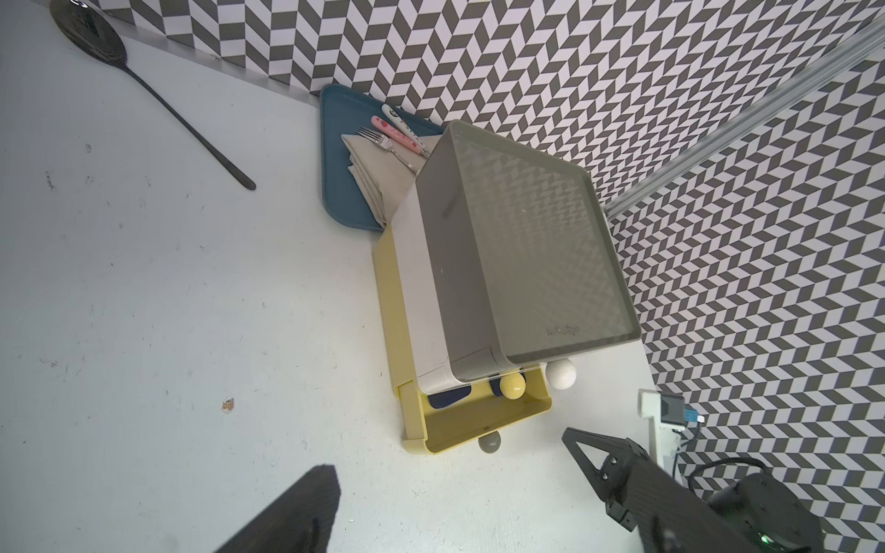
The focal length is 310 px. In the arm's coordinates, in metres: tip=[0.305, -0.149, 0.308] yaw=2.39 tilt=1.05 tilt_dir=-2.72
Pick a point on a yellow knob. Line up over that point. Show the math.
Yellow knob: at (517, 390)
Where the gripper would land: (306, 464)
Error right in the image ≈ 0.188 m
Error up in the image ≈ 0.070 m
Image right, in the arm's axes = (cos(yaw), sin(yaw)) = (cos(2.39), sin(2.39)) = (-0.731, 0.683)
Image up, in the arm's axes = (-sin(yaw), cos(yaw)) = (-0.683, -0.731)
Move = error right × image right + error up × image up = 0.188 × (-0.731, 0.683) + 0.070 × (-0.683, -0.731) = (-0.185, 0.077) m
New position = tip + move = (0.305, -0.149) + (-0.185, 0.077) = (0.120, -0.072) m
Length of the move = √((-0.185)² + 0.077²) = 0.200 m
Already lined up (within 0.02 m)? 0.200 ≥ 0.02, so no
